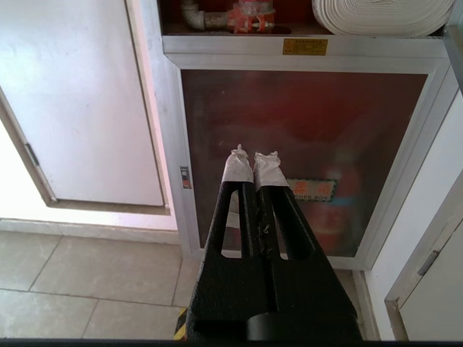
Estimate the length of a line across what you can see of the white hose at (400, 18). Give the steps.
True span: about 25.7 cm
Opposite edges: (316, 18), (447, 18)
Span in the image = 447 - 316 = 131 px
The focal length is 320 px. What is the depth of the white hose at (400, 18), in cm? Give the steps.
Distance = focal length * true span / span in the image = 320 * 25.7 / 131 = 62.8 cm
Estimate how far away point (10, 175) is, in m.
1.288
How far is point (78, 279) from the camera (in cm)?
131.6
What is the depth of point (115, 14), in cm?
87.9
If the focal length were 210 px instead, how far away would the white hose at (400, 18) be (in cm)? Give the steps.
Distance = focal length * true span / span in the image = 210 * 25.7 / 131 = 41.2 cm
